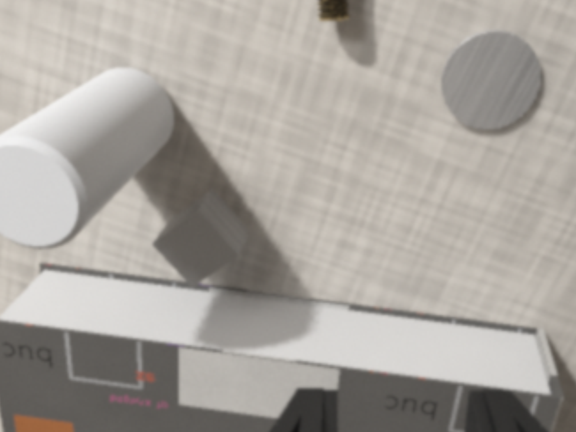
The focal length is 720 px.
How far into the scene is pixel [564, 402], counting from the camera?
Answer:
approximately 22.2 cm
For this image, determine the depth of the coin at pixel [491, 78].
Answer:
approximately 18.4 cm
Check whether the distance from the camera to pixel [552, 137] is below 10 cm. (Y/N)
Answer:
N
